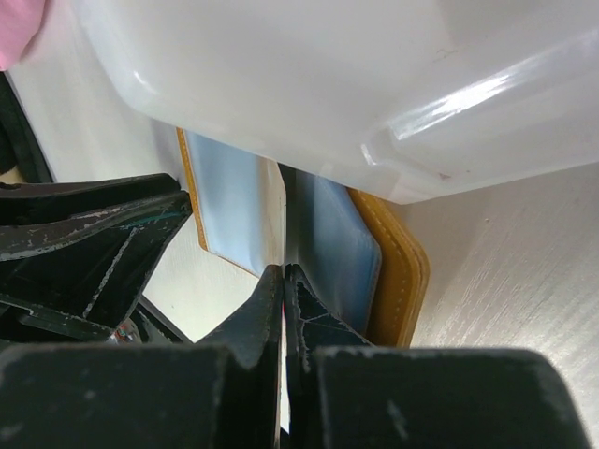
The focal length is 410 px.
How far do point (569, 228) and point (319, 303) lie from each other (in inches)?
2.59

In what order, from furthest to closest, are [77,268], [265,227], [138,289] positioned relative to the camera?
[138,289]
[77,268]
[265,227]

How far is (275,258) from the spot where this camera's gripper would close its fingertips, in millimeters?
10

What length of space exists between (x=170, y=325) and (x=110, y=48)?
14.63 inches

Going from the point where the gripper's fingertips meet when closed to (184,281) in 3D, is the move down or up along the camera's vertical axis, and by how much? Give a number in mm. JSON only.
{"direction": "down", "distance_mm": 26}

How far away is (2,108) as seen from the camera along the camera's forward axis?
1.197 feet

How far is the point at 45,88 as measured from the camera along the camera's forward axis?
304 millimetres

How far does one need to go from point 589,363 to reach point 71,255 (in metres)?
0.20

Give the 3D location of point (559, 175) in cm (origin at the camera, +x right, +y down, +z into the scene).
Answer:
(6.3, -1.2, 9.9)

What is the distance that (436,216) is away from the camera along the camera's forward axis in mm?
128

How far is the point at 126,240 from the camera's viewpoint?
0.647 feet

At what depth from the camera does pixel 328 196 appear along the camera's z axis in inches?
5.17

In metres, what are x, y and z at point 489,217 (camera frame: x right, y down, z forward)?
(0.054, -0.002, 0.116)

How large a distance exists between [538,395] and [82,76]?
28.7cm

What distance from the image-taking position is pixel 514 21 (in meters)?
0.09

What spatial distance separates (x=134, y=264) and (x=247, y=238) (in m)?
0.07

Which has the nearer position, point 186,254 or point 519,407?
point 519,407

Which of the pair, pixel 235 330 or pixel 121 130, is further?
pixel 121 130

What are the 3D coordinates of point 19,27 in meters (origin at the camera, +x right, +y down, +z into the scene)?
(-0.179, -0.126, 0.251)

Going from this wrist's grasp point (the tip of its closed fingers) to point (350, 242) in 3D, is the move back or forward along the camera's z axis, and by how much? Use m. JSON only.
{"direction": "back", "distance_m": 0.026}

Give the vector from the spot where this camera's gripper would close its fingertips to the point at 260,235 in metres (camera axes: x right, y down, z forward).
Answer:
(-0.010, -0.013, 0.018)

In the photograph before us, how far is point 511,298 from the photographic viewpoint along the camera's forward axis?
12.4cm

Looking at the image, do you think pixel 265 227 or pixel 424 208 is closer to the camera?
pixel 424 208

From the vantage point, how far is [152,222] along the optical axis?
0.20m

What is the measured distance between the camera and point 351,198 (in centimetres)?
12.7

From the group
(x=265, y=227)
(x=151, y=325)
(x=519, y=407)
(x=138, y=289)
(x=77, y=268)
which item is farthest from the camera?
(x=151, y=325)

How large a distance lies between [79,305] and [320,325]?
148 millimetres
